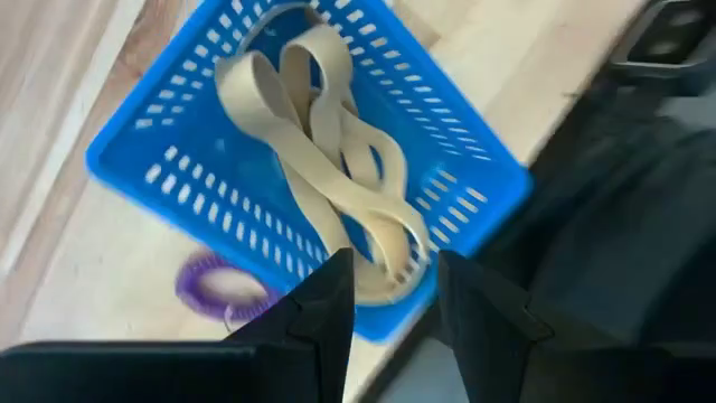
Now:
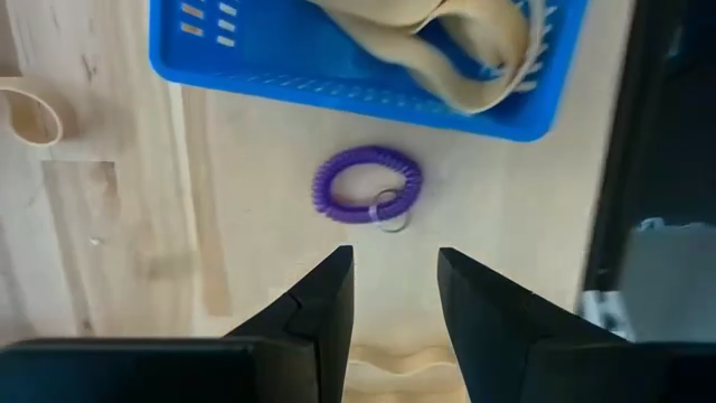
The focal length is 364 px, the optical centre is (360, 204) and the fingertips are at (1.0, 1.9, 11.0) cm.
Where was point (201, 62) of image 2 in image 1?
[133, 168]
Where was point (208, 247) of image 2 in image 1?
[24, 278]
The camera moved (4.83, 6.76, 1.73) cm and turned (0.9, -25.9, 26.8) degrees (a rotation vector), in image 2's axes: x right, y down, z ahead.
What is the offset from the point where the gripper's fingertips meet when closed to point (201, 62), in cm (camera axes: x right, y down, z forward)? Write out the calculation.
Same point in image 1: (133, 168)
Lens distortion: small
Corrected for the turn = (133, 168) rotated by (-0.9, 25.9, -26.8) degrees = (324, 234)
Disparity in y = 234 − 62 = 172 px
Pixels from centre = 234 − 204 = 30 px
Depth = (focal length × move down − pixels from centre × move ahead) ÷ disparity = (364 × 6.76 − 30 × 1.73) ÷ 172 = (2460.64 − 51.9) ÷ 172 = 2408.74 ÷ 172 = 14.0 cm
Right of the camera = (x − centre x) × depth ÷ focal length = (201 − 360) × 14.0 ÷ 364 = -6.1 cm
Down from the camera = (y − centre y) × depth ÷ focal length = (62 − 204) × 14.0 ÷ 364 = -5.5 cm
From the fingertips = (right, down, depth) − fingertips = (-6.1, -5.5, 14.0) − (1.0, 1.9, 11.0) = (-7.1, -7.4, 3.0) cm
Between the fingers? no
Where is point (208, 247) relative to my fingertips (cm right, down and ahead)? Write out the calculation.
Same point in image 1: (24, 278)
Lens distortion: small
Corrected for the turn = (24, 278) rotated by (-0.9, 25.9, -26.8) degrees = (296, 348)
Disparity in y = 348 − 247 = 101 px
Pixels from centre = 348 − 204 = 144 px
Depth = (focal length × move down − pixels from centre × move ahead) ÷ disparity = (364 × 6.76 − 144 × 1.73) ÷ 101 = (2460.64 − 249.12) ÷ 101 = 2211.52 ÷ 101 = 21.9 cm
Right of the camera = (x − centre x) × depth ÷ focal length = (208 − 360) × 21.9 ÷ 364 = -9.1 cm
Down from the camera = (y − centre y) × depth ÷ focal length = (247 − 204) × 21.9 ÷ 364 = 2.6 cm
From the fingertips = (right, down, depth) − fingertips = (-9.1, 2.6, 21.9) − (1.0, 1.9, 11.0) = (-10.1, 0.7, 10.9) cm
Between the fingers? no
